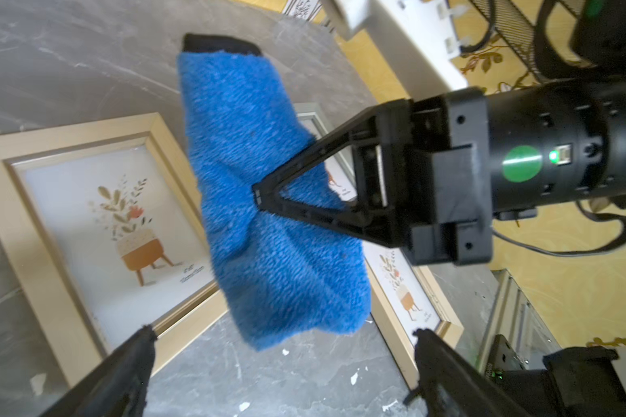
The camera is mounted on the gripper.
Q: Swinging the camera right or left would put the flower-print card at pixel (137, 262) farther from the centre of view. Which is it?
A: Right
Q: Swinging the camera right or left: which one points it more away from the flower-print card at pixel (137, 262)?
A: Right
